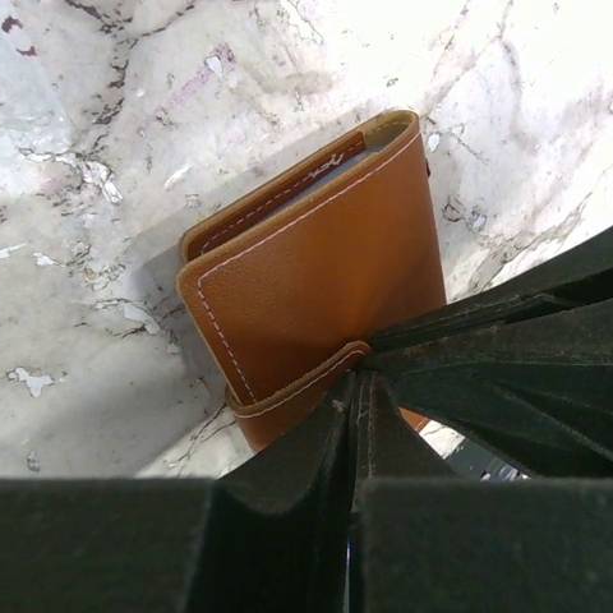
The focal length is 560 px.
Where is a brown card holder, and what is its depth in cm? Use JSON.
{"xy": [312, 268], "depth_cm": 13.1}
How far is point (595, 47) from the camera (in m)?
0.226
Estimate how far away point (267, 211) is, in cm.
12.9
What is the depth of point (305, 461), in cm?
8.5
